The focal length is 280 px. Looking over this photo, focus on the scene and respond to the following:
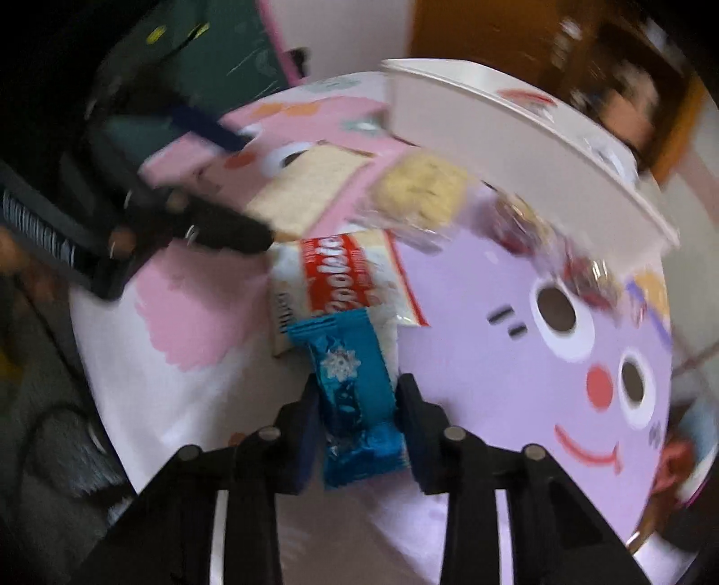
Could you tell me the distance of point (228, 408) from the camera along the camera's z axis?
0.400ft

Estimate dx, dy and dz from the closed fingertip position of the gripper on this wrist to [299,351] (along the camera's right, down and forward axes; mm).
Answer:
(-32, -15, 10)

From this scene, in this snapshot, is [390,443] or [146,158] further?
[146,158]

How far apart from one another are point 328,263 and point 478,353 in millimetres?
97

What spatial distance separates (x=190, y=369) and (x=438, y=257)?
166 mm

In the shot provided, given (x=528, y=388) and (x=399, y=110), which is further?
(x=399, y=110)

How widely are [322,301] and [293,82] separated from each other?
733 mm

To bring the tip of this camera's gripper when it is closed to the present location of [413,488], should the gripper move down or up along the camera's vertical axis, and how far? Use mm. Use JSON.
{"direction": "down", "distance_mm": 47}

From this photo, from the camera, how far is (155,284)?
15.6 centimetres

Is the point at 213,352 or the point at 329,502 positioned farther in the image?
the point at 213,352

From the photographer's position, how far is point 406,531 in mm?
97

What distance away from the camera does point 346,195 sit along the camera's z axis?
7.84 inches

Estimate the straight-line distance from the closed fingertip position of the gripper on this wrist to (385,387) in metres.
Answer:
0.025

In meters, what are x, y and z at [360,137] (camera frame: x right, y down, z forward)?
(0.000, -0.184, 0.252)

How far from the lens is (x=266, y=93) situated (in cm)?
50.0

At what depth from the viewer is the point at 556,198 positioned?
0.173 metres

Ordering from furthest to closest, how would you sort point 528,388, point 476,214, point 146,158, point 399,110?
point 146,158
point 399,110
point 476,214
point 528,388

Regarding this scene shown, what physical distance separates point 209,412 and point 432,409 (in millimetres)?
109

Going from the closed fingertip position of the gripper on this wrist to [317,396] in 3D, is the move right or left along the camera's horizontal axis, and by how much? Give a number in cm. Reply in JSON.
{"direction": "left", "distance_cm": 1.8}

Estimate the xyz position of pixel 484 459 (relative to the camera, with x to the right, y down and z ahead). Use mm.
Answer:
(35, 42, 63)

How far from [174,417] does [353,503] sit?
0.104m

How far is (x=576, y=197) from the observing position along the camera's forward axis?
157mm

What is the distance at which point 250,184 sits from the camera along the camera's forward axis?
0.207m

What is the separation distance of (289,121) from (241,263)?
233 millimetres

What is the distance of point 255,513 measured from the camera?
4.7cm

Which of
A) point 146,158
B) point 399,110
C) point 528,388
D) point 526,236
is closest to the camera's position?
point 528,388

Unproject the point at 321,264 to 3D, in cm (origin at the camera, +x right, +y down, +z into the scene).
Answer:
(-2.1, -2.5, 14.7)
